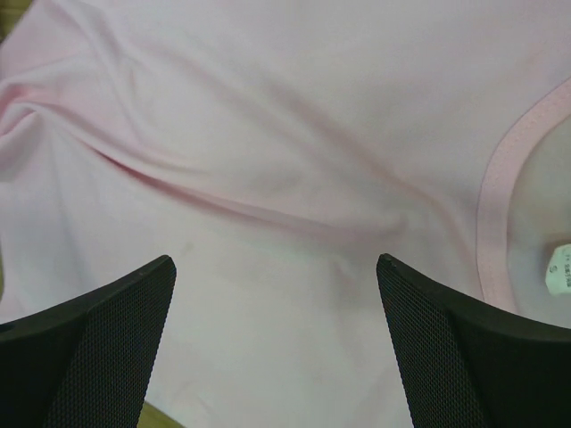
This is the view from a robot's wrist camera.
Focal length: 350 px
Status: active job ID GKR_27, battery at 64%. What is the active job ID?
The active job ID is GKR_27.

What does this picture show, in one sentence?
A light pink shirt with some wrinkles lies spread out beneath the two dark fingers of a gripper, with part of its neckline and a white tag visible at the right.

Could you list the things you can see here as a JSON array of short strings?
["light pink shirt", "white tag inside the neckline", "two dark gripper fingers"]

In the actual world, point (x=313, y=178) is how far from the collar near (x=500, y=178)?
Roughly 4.1 inches

